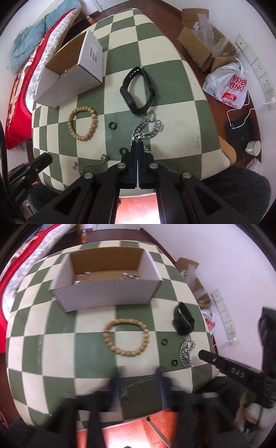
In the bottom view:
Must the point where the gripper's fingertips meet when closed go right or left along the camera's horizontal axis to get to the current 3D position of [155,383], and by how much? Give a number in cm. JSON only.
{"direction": "right", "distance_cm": 2.6}

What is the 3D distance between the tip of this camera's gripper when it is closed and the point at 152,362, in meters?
0.04

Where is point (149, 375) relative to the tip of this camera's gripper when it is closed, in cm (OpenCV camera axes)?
(1.8, 2.0, 3.1)

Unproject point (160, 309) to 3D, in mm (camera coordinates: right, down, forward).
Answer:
(43, -61, 199)

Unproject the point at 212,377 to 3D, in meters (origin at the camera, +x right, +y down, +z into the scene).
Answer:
(0.170, 0.084, 0.193)

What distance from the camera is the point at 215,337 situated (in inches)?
26.95

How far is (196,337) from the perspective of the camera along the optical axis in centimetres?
20.5

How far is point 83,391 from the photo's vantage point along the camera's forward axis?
130 millimetres

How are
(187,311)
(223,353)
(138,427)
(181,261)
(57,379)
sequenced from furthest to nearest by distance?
(223,353)
(181,261)
(138,427)
(187,311)
(57,379)

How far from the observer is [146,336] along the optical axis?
17.3 cm

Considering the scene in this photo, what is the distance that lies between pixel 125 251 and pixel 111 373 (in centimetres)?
24.1

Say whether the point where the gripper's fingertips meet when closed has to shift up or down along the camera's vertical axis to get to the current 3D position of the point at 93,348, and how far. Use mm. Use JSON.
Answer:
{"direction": "up", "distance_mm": 24}

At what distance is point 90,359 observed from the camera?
146mm

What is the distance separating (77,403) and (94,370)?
0.08 meters

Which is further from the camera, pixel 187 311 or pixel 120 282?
pixel 187 311

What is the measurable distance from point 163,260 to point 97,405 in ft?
1.23

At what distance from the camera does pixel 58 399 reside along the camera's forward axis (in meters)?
0.11

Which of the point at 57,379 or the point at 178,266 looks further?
the point at 178,266

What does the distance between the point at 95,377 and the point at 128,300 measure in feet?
0.46

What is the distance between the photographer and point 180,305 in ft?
0.68

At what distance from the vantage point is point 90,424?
1.84 inches

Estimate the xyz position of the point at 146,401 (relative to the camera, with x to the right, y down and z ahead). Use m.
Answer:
(0.012, 0.096, 0.149)

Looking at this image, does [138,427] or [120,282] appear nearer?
[120,282]

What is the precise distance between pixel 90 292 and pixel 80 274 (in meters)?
0.11

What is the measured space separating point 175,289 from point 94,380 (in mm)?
259

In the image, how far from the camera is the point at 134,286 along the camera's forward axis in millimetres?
144

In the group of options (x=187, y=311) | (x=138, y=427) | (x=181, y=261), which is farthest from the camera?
(x=181, y=261)
